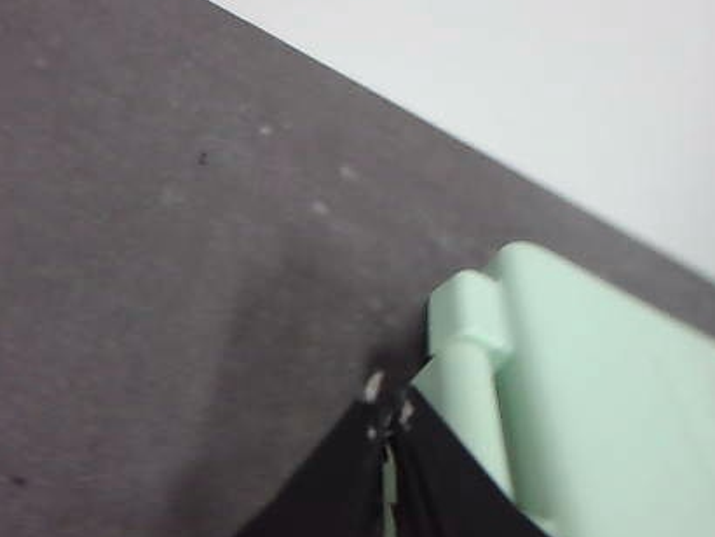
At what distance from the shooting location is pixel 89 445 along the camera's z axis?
27.1 cm

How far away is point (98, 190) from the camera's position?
38.0 cm

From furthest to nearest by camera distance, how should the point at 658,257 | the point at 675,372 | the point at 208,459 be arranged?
the point at 658,257
the point at 675,372
the point at 208,459

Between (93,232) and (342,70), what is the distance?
0.404 metres

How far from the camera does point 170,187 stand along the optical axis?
414mm

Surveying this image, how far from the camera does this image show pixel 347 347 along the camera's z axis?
38.5cm

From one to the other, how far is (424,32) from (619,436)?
0.500m

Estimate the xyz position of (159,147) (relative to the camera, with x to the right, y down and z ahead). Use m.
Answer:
(-0.109, -0.067, 0.439)

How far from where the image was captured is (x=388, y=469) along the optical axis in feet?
0.444

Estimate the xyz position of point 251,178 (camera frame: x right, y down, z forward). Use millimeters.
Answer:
(-62, -53, 467)

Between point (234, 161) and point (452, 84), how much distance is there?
31.0 centimetres

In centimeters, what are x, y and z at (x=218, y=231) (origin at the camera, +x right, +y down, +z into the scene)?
(-7.0, -1.9, 40.6)

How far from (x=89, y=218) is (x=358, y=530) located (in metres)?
0.294

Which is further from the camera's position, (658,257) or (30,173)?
(658,257)

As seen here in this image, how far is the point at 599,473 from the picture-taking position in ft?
0.800

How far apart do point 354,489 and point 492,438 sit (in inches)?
6.56

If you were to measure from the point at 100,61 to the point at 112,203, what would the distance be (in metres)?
0.146

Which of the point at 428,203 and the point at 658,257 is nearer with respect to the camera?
the point at 428,203

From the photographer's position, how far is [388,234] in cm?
50.0

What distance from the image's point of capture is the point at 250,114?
536 millimetres

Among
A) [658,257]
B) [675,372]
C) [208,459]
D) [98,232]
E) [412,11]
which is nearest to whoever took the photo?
[208,459]

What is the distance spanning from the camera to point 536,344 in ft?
0.965
